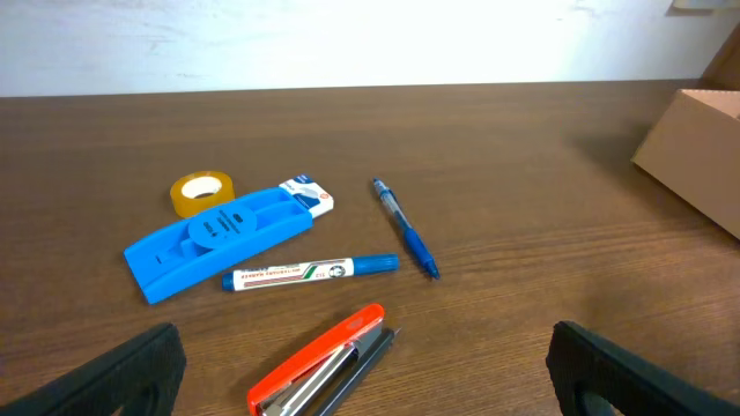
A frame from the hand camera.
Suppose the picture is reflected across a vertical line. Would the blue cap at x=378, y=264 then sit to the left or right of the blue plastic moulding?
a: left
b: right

a

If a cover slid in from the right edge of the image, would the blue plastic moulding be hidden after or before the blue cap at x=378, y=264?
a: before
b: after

b

